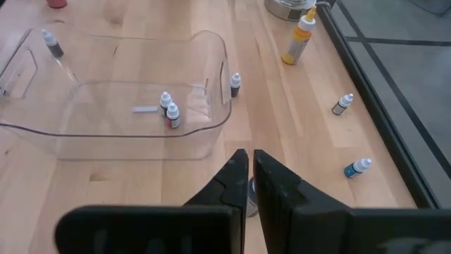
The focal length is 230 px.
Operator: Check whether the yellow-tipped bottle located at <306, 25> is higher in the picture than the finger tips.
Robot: yes
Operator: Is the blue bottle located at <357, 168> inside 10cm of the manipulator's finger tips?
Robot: no
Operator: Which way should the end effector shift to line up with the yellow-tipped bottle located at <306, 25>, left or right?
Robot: right
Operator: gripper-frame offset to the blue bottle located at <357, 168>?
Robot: right 17.9cm, down 11.4cm, forward 19.0cm
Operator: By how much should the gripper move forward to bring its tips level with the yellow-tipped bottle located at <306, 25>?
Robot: 34.5cm
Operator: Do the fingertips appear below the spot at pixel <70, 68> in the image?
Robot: yes
